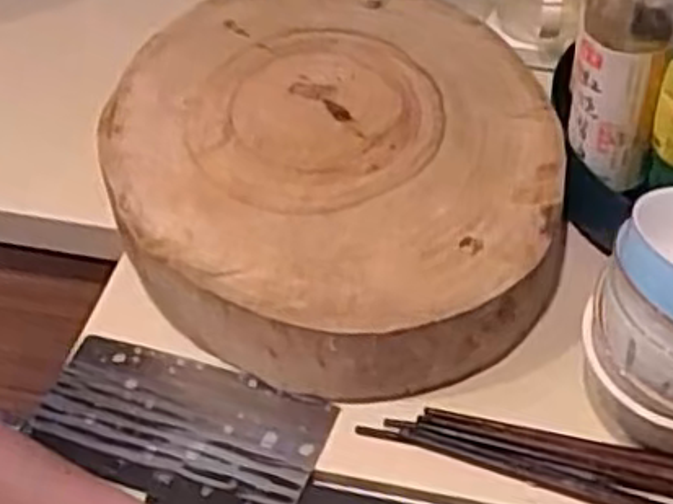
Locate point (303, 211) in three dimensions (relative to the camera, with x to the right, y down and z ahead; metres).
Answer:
(-0.022, -0.027, 0.662)

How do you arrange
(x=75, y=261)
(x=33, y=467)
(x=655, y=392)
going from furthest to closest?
(x=75, y=261)
(x=655, y=392)
(x=33, y=467)

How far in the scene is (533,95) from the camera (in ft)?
2.36

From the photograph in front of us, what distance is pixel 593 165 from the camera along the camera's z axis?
693mm

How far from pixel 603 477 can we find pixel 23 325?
22.10 inches

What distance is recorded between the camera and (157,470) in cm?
62.8

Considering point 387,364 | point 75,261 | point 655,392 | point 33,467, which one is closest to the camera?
point 33,467

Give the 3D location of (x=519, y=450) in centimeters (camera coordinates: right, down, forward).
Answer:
(11.6, 12.7, 62.0)

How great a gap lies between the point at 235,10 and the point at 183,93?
113 mm

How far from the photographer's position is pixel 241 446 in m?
0.64

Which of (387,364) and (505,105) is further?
(505,105)

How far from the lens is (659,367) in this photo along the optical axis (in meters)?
0.53

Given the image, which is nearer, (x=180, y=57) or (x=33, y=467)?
(x=33, y=467)

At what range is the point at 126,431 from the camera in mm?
650

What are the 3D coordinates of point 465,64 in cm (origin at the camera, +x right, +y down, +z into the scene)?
(9.8, -14.3, 75.0)

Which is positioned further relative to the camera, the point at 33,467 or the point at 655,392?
the point at 655,392

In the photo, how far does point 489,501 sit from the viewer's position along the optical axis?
0.61m

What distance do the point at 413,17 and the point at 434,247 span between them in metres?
0.24

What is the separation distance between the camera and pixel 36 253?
82.4cm

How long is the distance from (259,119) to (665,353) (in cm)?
33.7

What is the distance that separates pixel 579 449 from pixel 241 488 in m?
0.21

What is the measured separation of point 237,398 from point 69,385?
0.12 metres

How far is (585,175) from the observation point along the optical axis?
702 millimetres
